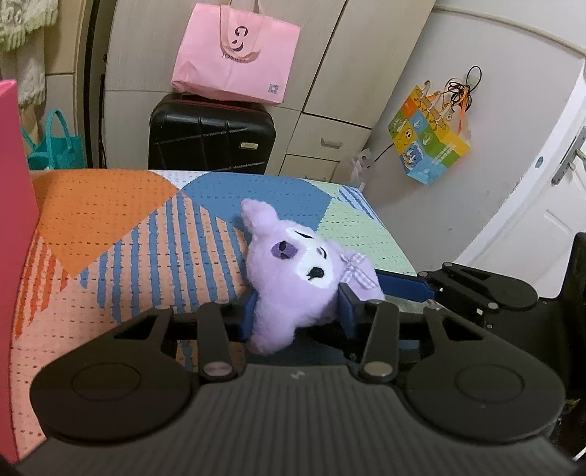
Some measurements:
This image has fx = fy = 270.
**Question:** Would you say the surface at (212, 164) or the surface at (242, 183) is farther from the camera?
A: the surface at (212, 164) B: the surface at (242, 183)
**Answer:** A

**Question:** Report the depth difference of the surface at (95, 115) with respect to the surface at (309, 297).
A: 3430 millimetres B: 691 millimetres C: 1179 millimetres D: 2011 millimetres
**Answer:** B

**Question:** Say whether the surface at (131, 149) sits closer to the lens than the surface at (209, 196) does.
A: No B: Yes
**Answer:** A

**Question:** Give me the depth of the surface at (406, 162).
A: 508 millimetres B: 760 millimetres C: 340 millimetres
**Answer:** B

